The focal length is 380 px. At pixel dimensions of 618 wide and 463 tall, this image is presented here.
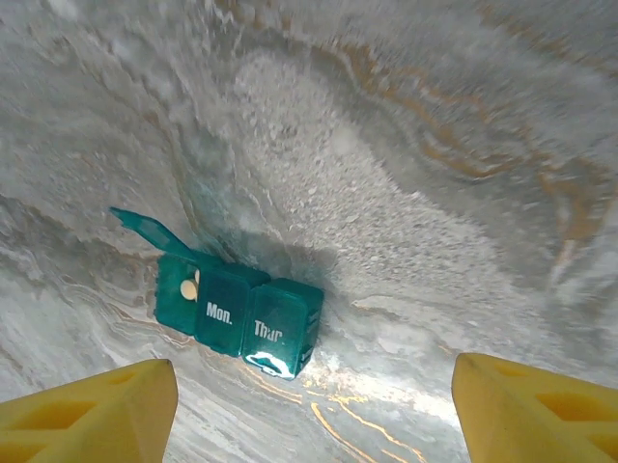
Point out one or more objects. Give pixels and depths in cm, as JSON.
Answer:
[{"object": "pillbox", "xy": [237, 311], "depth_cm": 17.4}, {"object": "pale pill", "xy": [185, 287], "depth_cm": 19.7}]

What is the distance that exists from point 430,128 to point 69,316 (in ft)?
0.870

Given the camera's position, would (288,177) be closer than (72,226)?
Yes

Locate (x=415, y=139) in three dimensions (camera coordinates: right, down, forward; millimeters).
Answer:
(43, -38, 155)

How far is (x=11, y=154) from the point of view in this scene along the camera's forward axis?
266 millimetres

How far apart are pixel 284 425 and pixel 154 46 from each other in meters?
0.217

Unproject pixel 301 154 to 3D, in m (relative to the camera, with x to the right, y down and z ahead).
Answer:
(-0.004, -0.036, 0.177)

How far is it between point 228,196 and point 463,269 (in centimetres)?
11.9

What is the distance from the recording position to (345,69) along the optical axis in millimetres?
163

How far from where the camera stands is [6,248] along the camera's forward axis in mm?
283

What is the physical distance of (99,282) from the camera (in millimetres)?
245

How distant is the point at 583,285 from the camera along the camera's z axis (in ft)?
0.453

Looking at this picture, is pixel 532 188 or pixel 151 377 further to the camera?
pixel 532 188

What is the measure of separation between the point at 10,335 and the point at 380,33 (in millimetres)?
345

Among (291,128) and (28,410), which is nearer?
(28,410)

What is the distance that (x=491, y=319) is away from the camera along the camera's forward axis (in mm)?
153

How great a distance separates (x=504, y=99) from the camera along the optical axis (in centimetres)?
14.1

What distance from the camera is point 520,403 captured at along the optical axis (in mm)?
66
